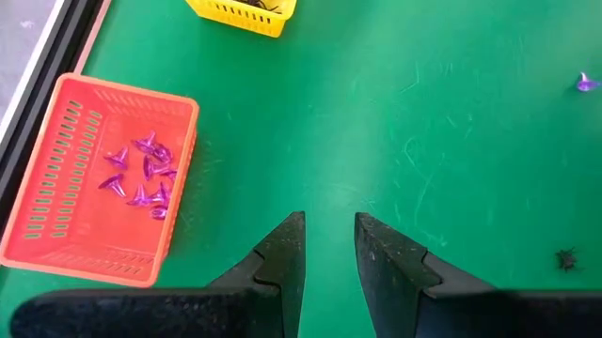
**How would the fingertips need to move, in centimetres along the camera axes x right, y down, z forward, to reach the black spider? Give x, y, z.**
(27.6, 7.5, 21.8)

